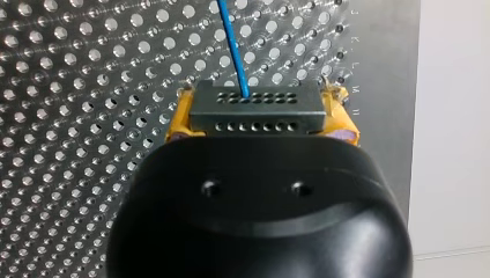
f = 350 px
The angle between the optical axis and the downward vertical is 25 degrees.
